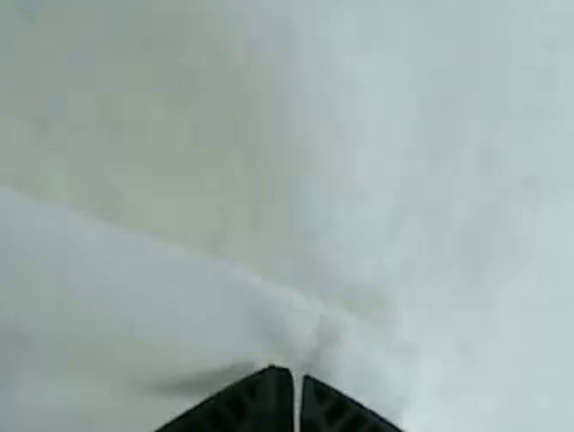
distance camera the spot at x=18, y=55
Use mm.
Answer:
Approximately 134 millimetres
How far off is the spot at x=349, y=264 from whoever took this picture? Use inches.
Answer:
Approximately 5.5 inches
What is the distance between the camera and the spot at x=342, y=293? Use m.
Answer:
Approximately 0.140 metres
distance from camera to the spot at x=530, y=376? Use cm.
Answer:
Approximately 14.1 centimetres
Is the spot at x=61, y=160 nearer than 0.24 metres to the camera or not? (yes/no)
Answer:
Yes
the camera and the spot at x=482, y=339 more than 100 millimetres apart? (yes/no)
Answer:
Yes
